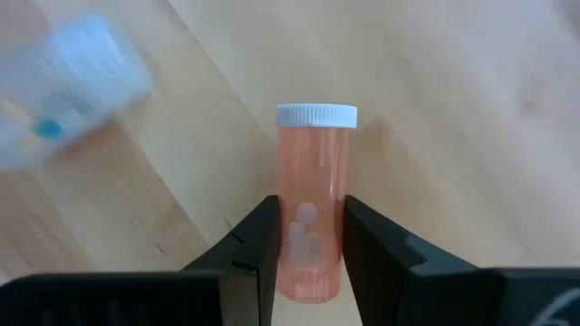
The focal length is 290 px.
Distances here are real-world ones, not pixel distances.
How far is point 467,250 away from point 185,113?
0.421 feet

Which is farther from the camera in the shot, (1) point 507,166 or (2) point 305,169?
(1) point 507,166

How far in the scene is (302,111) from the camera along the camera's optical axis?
0.089 m

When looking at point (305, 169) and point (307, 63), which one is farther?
point (307, 63)

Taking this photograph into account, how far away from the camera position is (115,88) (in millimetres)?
107

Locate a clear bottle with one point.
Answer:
(62, 86)

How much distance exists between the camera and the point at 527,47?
120 mm

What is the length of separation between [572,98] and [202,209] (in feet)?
0.521

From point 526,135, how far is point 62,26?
20.0 cm

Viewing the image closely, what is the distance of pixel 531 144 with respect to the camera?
11.9cm

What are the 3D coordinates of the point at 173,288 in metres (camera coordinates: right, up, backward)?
(-0.013, -0.015, -0.034)

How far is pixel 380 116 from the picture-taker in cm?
12.0

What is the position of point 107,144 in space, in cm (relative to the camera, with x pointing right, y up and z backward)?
(-7.5, 0.7, -12.1)

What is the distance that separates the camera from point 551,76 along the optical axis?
12.0 centimetres

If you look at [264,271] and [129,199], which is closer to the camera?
[264,271]

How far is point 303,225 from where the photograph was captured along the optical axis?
3.71 inches

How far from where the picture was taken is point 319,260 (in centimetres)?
9.4

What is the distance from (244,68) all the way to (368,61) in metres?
0.051

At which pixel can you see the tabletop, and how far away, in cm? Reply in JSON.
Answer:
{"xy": [471, 108], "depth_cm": 12.0}

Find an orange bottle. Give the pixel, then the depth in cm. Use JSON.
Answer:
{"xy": [312, 204], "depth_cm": 9.3}
